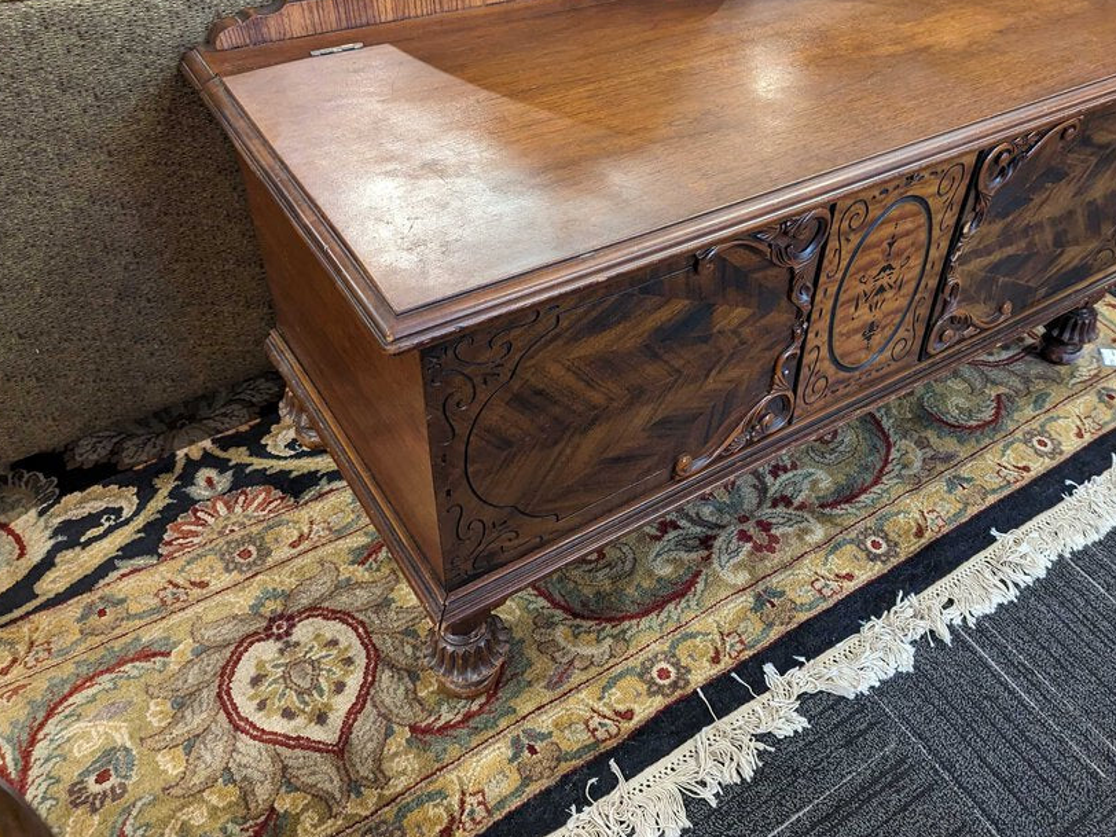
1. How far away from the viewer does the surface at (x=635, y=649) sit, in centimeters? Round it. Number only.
163
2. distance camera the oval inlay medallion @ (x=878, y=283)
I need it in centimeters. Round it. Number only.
161
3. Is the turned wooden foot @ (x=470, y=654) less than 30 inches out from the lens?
No.
